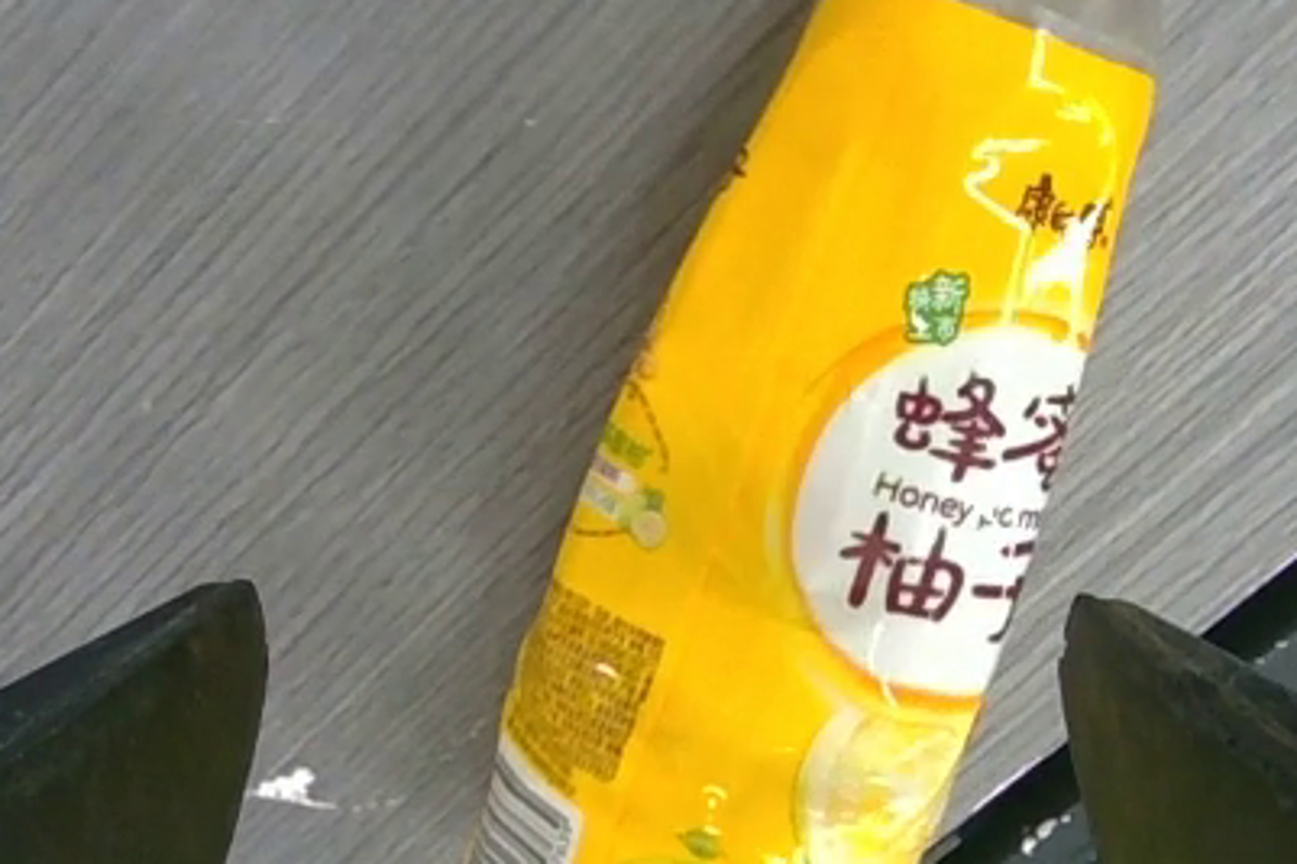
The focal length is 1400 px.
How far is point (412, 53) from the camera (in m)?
0.220
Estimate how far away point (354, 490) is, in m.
0.245
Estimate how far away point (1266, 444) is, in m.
0.253
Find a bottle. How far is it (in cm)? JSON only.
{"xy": [764, 639], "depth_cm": 19.8}
